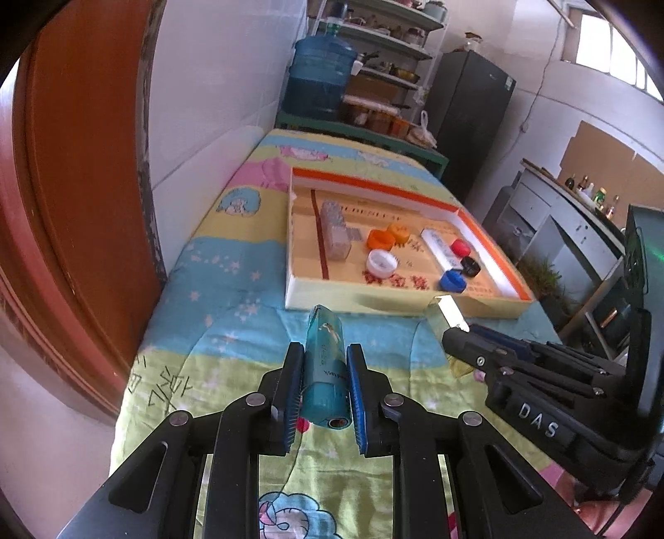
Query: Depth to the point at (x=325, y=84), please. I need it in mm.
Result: Maybe 830 mm.
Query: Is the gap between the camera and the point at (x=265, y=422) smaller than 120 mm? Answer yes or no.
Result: yes
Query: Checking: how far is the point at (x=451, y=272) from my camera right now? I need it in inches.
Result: It's roughly 10.6 in from the lens.
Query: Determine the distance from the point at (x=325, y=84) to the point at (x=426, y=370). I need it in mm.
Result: Straight line: 1113 mm.
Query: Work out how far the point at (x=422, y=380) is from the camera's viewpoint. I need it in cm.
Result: Its depth is about 17.7 cm.
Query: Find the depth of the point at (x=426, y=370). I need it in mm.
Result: Somewhere near 184 mm.
